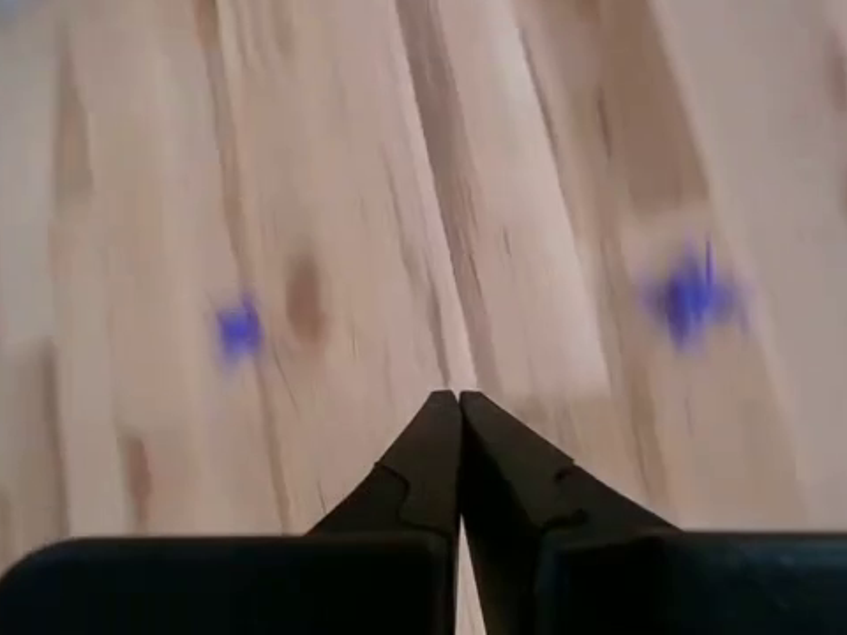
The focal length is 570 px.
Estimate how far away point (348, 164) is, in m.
0.23
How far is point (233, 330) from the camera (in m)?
0.25
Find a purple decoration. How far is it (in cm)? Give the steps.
Pixel: (694, 298)
Endpoints: (658, 316), (720, 279)
Size in the image = sqrt((720 - 658)^2 + (316 - 279)^2) = 72 px
Actual size: about 2.1 cm
Depth = focal length * actual size / size in the image = 570 * 2.1 / 72 = 16.6 cm
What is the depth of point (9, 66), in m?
0.34
